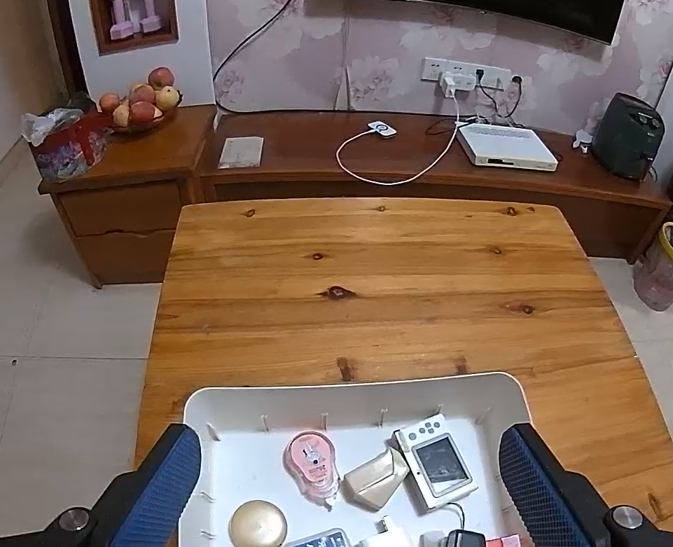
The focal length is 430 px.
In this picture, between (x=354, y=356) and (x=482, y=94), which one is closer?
(x=354, y=356)

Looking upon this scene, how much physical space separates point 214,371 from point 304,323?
121 mm

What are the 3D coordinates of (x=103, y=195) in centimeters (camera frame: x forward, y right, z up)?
(107.0, -64.9, 23.2)

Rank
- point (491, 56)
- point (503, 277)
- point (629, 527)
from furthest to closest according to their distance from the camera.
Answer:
1. point (491, 56)
2. point (503, 277)
3. point (629, 527)

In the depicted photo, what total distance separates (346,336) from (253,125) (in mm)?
1131

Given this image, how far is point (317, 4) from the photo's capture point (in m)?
1.185

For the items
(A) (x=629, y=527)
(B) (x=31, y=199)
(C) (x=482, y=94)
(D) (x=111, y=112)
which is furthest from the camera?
(B) (x=31, y=199)

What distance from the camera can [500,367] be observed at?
480 mm

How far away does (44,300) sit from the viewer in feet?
4.309

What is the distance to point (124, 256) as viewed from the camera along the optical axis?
126.5 centimetres

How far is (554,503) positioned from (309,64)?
1.493m

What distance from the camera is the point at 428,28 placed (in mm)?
1255

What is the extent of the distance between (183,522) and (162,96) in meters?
1.180

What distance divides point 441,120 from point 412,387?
1343mm

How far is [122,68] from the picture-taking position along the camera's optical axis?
1168 millimetres

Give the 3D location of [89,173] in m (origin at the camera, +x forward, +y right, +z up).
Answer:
(1.028, -0.677, 0.289)

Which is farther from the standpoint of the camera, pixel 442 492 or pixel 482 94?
pixel 482 94

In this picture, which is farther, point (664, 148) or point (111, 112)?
point (664, 148)

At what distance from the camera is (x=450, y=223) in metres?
0.650

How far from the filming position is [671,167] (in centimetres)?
147.6

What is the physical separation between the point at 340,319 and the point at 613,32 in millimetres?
1498

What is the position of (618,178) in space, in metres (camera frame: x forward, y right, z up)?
(1.368, 1.068, 0.388)

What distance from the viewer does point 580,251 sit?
634mm
